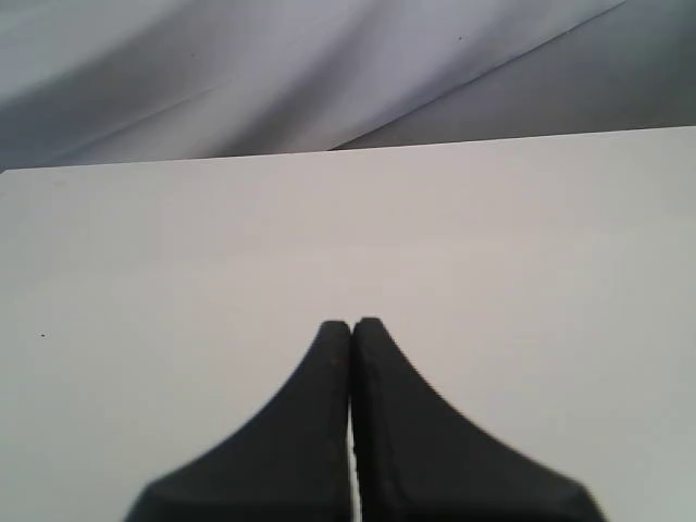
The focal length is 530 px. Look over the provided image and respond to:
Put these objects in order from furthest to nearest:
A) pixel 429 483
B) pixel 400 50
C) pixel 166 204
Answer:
pixel 400 50, pixel 166 204, pixel 429 483

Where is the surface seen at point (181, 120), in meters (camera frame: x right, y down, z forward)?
(-0.291, -0.206, 0.948)

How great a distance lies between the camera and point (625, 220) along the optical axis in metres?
0.509

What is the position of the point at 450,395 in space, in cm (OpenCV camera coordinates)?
(6.8, 10.3, 35.0)

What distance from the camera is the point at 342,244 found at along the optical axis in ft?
1.676

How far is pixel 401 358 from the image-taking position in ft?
0.320

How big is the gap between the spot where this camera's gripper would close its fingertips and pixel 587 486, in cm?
23.9

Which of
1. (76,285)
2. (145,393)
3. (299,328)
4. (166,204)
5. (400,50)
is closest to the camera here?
(145,393)

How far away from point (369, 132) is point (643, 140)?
0.458m

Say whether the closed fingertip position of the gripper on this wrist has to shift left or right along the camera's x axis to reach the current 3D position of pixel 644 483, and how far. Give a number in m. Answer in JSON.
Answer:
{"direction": "right", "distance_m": 0.159}

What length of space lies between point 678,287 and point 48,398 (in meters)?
0.473

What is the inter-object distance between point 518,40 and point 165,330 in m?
0.753

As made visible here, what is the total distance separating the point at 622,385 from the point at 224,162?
20.53 inches

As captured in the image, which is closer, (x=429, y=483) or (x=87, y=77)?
(x=429, y=483)

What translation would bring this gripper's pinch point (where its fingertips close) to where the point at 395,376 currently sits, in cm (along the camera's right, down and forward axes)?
(0.7, -0.9, -3.0)

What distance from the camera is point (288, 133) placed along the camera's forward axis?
3.177ft

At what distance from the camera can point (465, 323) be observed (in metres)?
0.406

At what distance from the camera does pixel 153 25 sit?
86.5cm

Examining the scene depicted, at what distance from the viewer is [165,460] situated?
325mm

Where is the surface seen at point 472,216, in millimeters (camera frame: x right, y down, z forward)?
(126, -20, 535)

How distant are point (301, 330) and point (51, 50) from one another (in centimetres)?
74.3

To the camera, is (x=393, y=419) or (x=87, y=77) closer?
(x=393, y=419)

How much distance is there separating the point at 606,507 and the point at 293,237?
33.9 centimetres

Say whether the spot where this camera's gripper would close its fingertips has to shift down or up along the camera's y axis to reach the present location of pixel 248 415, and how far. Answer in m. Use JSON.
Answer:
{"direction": "down", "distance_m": 0.084}

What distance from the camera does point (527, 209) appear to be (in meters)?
0.540

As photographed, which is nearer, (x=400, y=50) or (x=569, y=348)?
(x=569, y=348)

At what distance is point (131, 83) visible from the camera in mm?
910
